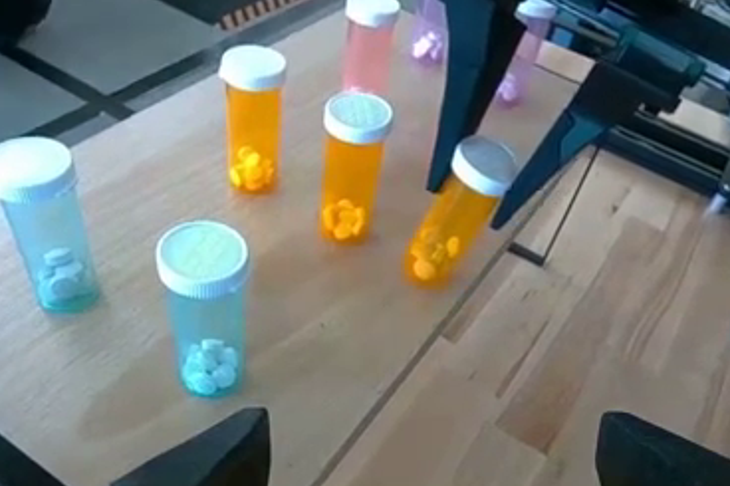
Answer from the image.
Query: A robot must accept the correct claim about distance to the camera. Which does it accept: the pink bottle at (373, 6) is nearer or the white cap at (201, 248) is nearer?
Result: The white cap is nearer.
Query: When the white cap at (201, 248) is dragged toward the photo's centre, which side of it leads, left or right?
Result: Right.
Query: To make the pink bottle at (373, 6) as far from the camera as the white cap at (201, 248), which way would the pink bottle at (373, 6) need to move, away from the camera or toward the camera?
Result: Toward the camera.
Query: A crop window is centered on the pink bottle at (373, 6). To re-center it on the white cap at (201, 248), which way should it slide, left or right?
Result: Left.
